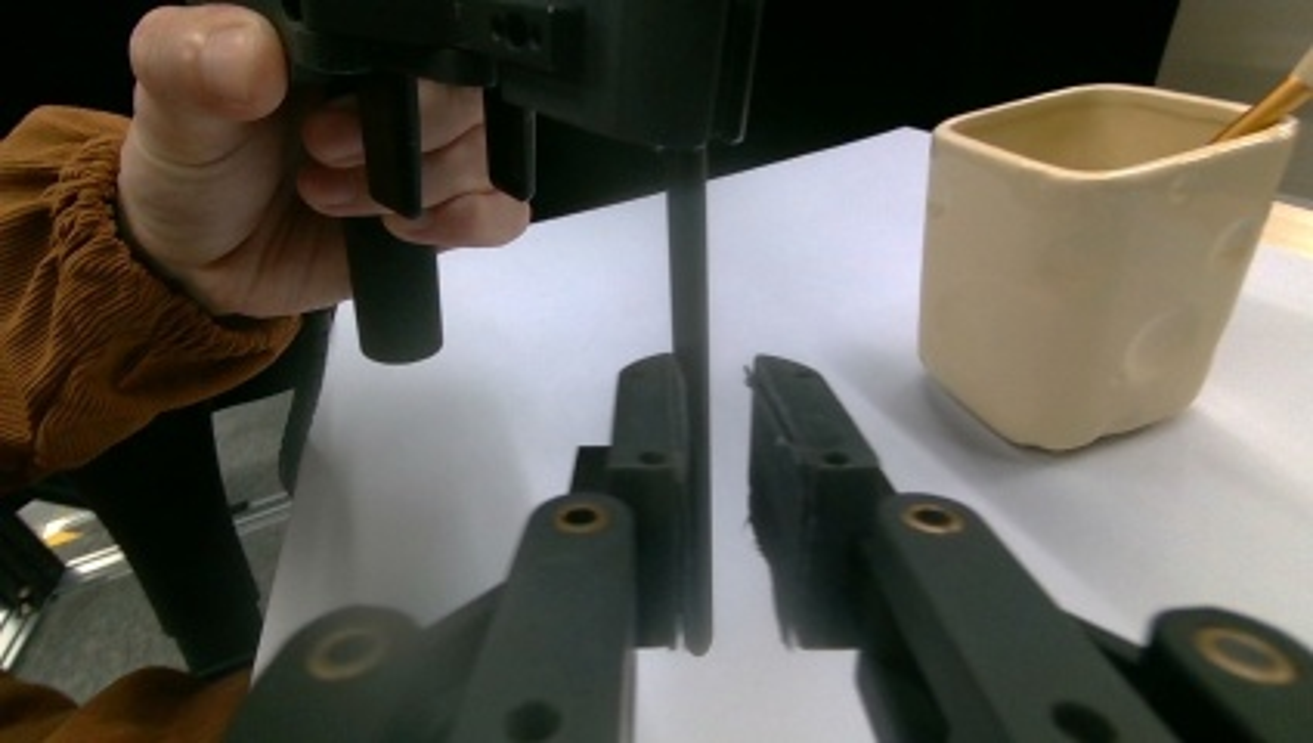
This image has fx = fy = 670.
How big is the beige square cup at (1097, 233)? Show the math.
Physical size ≈ 13.8 cm
Edges: (1059, 451), (1123, 85)
Apparent size = sqrt((1123 - 1059)^2 + (451 - 85)^2) = 372 px
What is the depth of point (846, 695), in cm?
19.0
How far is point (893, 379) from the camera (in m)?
0.305
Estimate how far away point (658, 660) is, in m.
0.209
